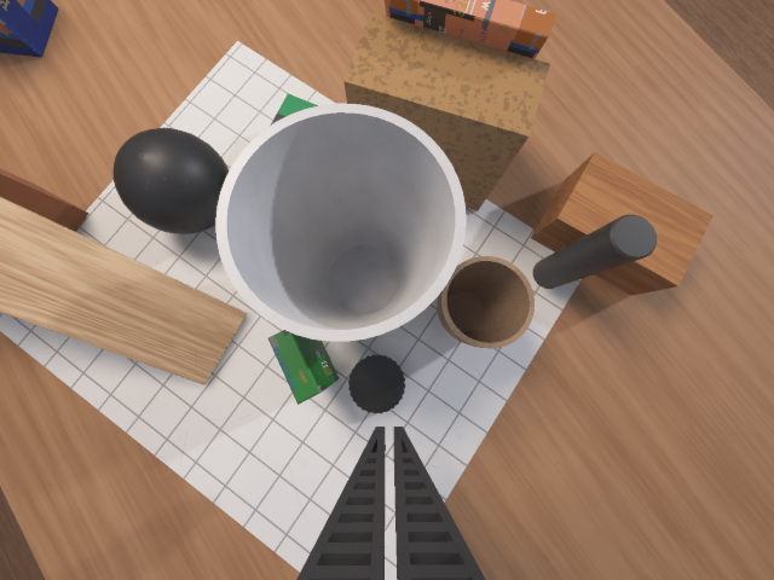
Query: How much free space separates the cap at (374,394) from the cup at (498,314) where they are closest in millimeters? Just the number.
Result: 39
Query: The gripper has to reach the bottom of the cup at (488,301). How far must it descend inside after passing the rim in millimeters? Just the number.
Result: 58
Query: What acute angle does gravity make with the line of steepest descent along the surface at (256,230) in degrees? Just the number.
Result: 5
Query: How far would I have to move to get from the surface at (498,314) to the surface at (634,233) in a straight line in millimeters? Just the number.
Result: 86
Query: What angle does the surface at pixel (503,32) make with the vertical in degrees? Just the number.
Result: 16
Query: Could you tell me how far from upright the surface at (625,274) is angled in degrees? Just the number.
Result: 0
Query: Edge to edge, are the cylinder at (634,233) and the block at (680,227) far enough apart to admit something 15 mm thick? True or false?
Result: False
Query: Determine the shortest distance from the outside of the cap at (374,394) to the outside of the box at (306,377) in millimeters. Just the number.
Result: 7
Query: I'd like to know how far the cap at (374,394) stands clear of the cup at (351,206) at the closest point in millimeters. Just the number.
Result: 23
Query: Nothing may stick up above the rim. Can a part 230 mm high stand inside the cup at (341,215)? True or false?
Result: False
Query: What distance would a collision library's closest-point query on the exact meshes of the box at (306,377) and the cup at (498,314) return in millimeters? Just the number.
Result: 74
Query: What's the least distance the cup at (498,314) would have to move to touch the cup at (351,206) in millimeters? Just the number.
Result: 10
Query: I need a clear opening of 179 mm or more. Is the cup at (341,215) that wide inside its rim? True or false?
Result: False
